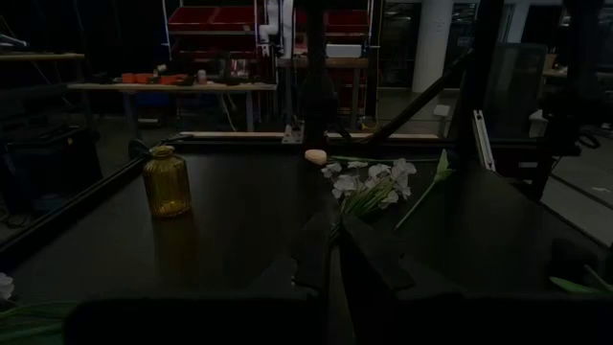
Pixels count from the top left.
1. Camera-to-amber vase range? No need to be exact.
approximately 17 in
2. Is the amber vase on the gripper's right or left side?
left
